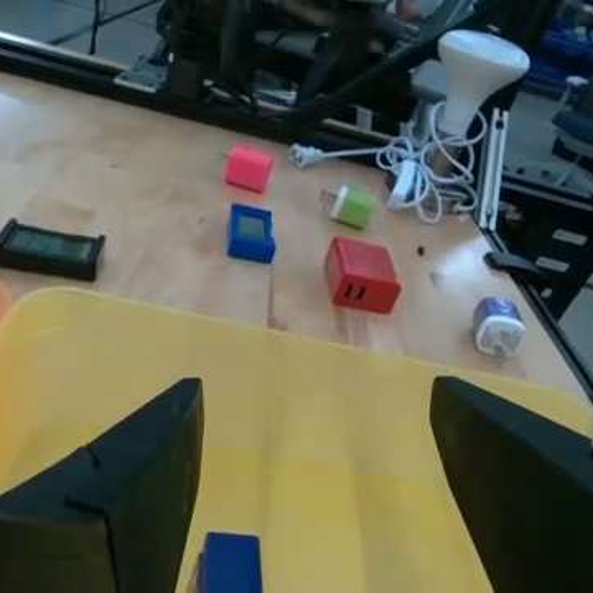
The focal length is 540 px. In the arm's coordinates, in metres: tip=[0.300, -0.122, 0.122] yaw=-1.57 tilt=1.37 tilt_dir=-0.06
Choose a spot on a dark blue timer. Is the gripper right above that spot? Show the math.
Dark blue timer: pixel (231, 562)
Where the gripper would land: (236, 566)
Error right in the picture ≈ -0.002 m
Error up in the picture ≈ 0.001 m
Picture right, in the arm's axes = (cos(yaw), sin(yaw)) = (cos(-1.57), sin(-1.57)) = (0.001, -1.000)
Picture up, in the arm's axes = (-sin(yaw), cos(yaw)) = (1.000, 0.001)
Move = error right × picture right + error up × picture up = -0.002 × (0.001, -1.000) + 0.001 × (1.000, 0.001) = (0.001, 0.002) m
Goal = tip + move = (0.300, -0.122) + (0.001, 0.002) = (0.301, -0.120) m
Distance to move = √(0.001² + 0.002²) = 0.002 m
Lined up (within 0.02 m)? 0.002 < 0.02, so yes
